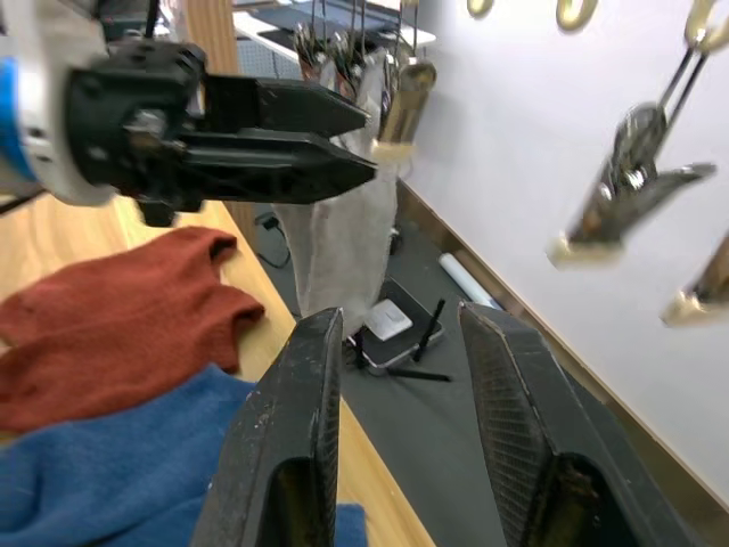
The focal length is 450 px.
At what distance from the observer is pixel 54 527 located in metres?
0.220

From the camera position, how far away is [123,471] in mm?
257

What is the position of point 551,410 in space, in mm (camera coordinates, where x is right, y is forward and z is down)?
(27, 63, 20)

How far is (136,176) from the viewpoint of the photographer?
0.158 meters

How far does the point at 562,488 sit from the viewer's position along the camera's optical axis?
0.060 metres

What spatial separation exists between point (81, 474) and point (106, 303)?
5.87 inches

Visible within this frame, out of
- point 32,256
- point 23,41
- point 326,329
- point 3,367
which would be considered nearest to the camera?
point 326,329

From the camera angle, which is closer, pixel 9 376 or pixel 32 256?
pixel 9 376

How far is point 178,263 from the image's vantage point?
1.262 ft

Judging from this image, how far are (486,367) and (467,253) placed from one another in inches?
49.71

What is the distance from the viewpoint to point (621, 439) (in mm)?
61

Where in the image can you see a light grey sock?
(347,234)

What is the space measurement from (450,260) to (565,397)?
1.282m

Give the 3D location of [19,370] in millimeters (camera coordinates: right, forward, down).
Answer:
(-237, 301, 69)

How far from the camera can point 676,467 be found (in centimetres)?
90.3

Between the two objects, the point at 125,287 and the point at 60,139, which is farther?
the point at 125,287

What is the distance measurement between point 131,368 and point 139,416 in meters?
0.042

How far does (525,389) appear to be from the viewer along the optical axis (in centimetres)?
6.7
